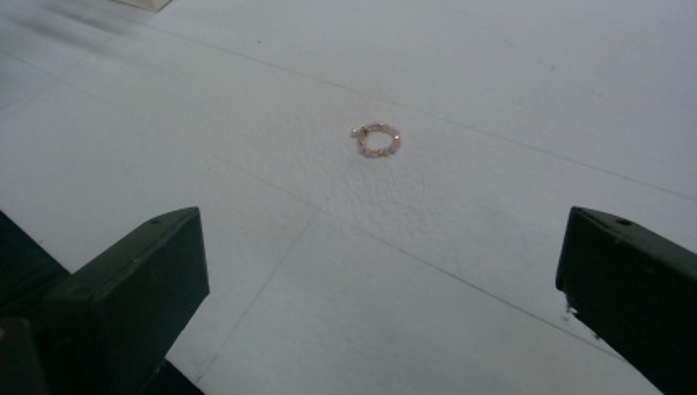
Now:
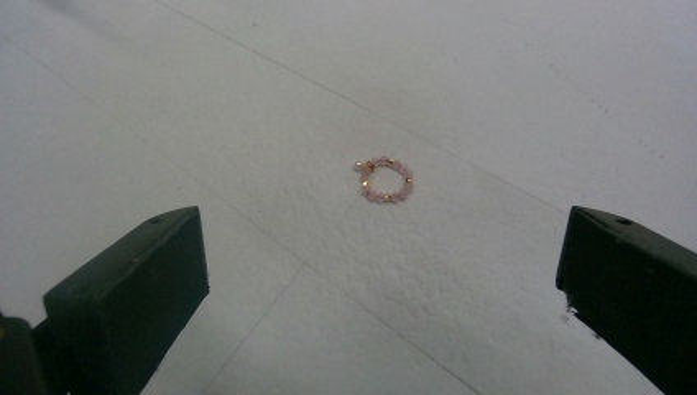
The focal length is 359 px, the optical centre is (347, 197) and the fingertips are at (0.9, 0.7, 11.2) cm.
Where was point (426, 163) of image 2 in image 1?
[409, 123]
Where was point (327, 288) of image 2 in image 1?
[338, 224]
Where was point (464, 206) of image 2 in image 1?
[443, 151]
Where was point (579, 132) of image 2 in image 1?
[532, 86]
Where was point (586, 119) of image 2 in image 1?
[537, 76]
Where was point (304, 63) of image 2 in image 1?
[303, 64]
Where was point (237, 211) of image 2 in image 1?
[259, 179]
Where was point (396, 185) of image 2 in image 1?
[386, 142]
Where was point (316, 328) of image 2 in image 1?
[332, 255]
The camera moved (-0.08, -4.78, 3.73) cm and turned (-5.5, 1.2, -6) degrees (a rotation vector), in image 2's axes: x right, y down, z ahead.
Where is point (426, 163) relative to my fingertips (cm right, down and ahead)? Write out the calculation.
In image 1: (409, 123)
Lens distortion: small
Corrected for the turn = (409, 123) rotated by (5.5, -1.2, 6) degrees = (412, 93)
Parallax in y = 93 - 163 = -70 px
Pixels from centre = 93 - 197 = -104 px
Depth = (focal length × move down - pixels from centre × move ahead) / parallax = (359 × (-4.78) - (-104) × 3.73) / (-70) = (-1716.02 - (-387.92)) / (-70) = -1328.1 / (-70) = 19.0 cm
Right of the camera = (x - centre x) × depth / focal length = (426 - 347) × 19.0 / 359 = 4.2 cm
Down from the camera = (y - centre y) × depth / focal length = (163 - 197) × 19.0 / 359 = -1.8 cm
Offset = (right, down, depth) - fingertips = (4.2, -1.8, 19.0) - (0.9, 0.7, 11.2) = (3.3, -2.5, 7.8) cm
Would closing now pinch that exact spot? no
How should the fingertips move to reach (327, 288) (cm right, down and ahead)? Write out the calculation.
In image 1: (338, 224)
Lens distortion: small
Corrected for the turn = (338, 224) rotated by (5.5, -1.2, 6) degrees = (330, 188)
Parallax in y = 188 - 288 = -100 px
Pixels from centre = 188 - 197 = -9 px
Depth = (focal length × move down - pixels from centre × move ahead) / parallax = (359 × (-4.78) - (-9) × 3.73) / (-100) = (-1716.02 - (-33.57)) / (-100) = -1682.45 / (-100) = 16.8 cm
Right of the camera = (x - centre x) × depth / focal length = (327 - 347) × 16.8 / 359 = -0.9 cm
Down from the camera = (y - centre y) × depth / focal length = (288 - 197) × 16.8 / 359 = 4.3 cm
Offset = (right, down, depth) - fingertips = (-0.9, 4.3, 16.8) - (0.9, 0.7, 11.2) = (-1.8, 3.6, 5.6) cm
Would closing now pinch that exact spot? no
